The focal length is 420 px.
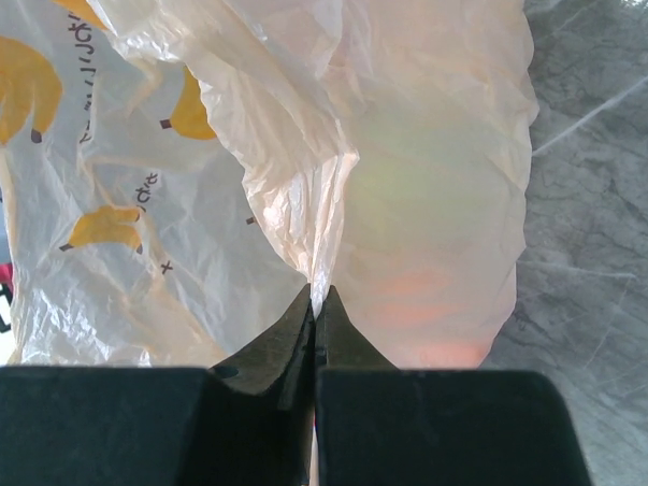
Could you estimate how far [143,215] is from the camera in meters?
0.237

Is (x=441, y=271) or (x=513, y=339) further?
(x=513, y=339)

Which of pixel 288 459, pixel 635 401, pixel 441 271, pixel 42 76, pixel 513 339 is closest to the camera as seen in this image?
pixel 288 459

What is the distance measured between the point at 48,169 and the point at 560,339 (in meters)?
0.310

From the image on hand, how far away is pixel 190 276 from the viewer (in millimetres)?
234

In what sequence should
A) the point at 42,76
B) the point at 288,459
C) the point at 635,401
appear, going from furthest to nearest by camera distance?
the point at 635,401 > the point at 42,76 > the point at 288,459

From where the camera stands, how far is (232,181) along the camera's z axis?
24.2 centimetres

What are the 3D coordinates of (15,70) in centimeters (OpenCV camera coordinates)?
(-15.1, -8.5, 20.9)

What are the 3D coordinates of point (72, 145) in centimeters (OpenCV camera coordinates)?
(-13.4, -5.2, 22.7)

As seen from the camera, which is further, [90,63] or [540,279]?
[540,279]

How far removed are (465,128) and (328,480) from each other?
186 mm

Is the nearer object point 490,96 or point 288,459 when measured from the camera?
point 288,459

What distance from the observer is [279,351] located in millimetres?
88

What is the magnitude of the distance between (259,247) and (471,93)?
0.434 ft

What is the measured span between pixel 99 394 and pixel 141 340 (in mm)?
211

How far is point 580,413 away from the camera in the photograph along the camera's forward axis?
0.261m

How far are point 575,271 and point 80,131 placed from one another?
287mm

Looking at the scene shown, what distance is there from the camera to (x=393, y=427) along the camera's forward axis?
1.22 inches

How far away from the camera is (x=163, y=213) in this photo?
239mm

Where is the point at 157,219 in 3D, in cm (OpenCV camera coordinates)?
(-9.3, -1.3, 23.8)

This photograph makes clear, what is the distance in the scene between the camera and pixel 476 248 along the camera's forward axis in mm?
199

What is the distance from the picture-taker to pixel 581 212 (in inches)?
8.98

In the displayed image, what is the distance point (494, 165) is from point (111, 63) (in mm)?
203
